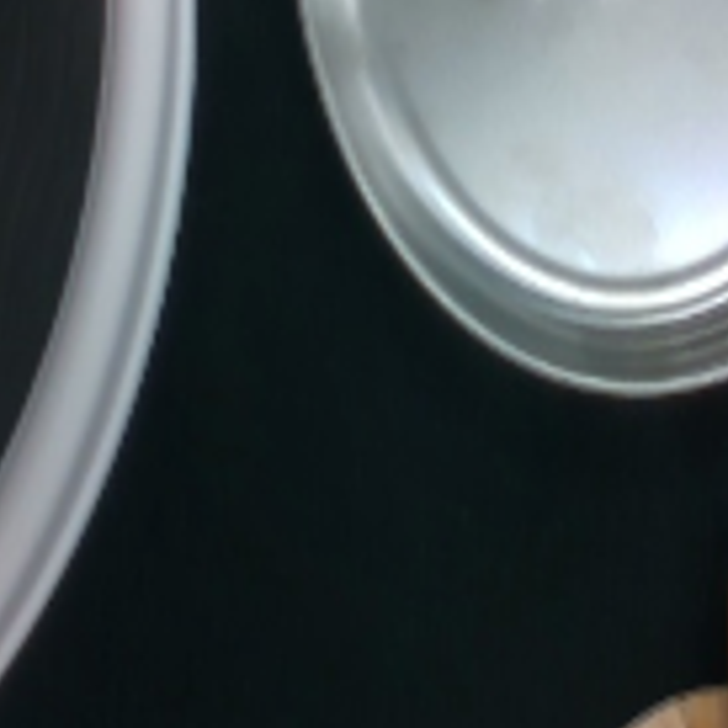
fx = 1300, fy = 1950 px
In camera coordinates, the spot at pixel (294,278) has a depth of 323 mm.
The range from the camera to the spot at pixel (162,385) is 323 mm.
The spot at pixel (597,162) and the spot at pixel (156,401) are 116 mm apart.
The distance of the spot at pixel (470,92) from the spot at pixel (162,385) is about 90 mm.
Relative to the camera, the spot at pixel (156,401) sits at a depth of 323 mm.
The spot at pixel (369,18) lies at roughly 322 mm from the camera.
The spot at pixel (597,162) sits 320 mm from the camera.
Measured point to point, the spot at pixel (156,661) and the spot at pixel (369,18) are 117 mm apart.
